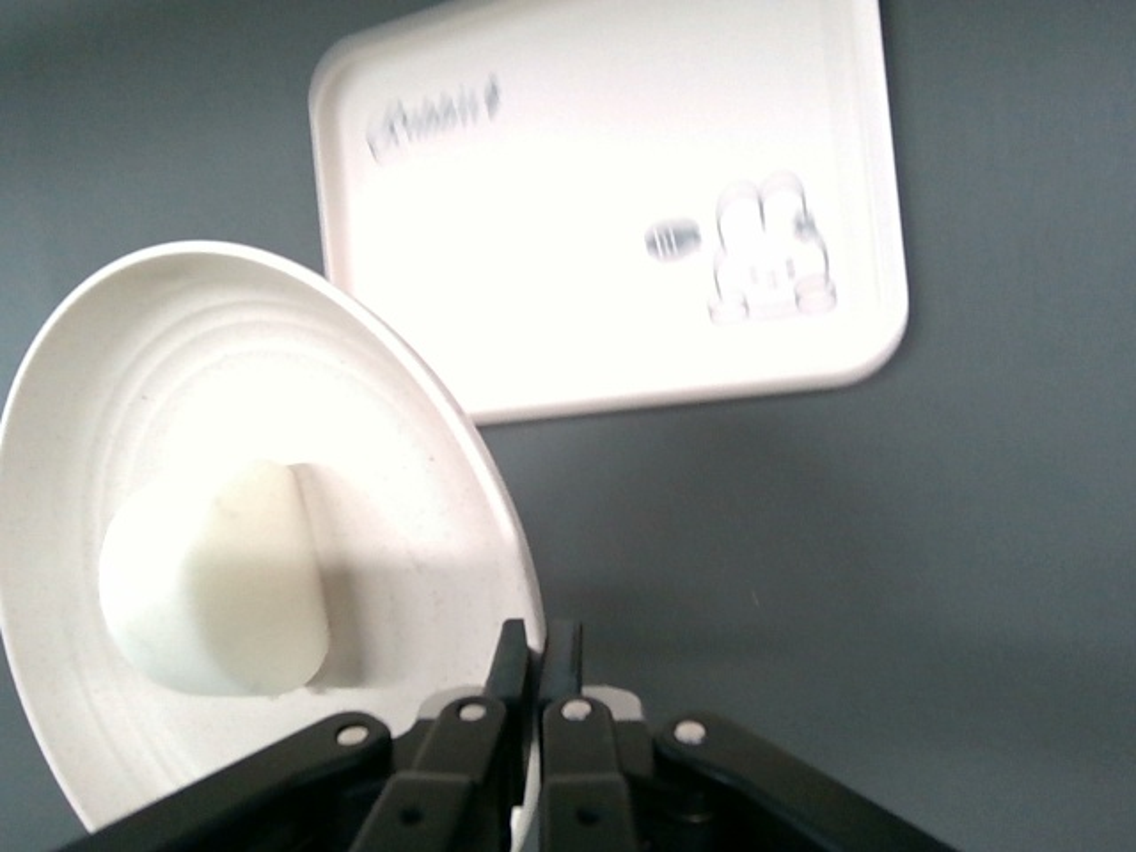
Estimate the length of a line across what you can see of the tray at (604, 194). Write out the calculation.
Real size ~ 31.0 cm
Opposite edges: (322, 227), (894, 169)
Apparent size = sqrt((894 - 322)**2 + (227 - 169)**2) = 575 px
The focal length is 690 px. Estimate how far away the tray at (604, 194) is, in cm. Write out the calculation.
Distance from the camera = focal length * real size / apparent size = 690 * 31.0 / 575 = 37.2 cm
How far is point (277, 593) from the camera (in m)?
0.21
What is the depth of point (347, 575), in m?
0.22
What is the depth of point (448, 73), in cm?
37.8
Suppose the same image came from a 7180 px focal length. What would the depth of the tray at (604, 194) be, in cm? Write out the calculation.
Distance from the camera = focal length * real size / apparent size = 7180 * 31.0 / 575 = 387.1 cm
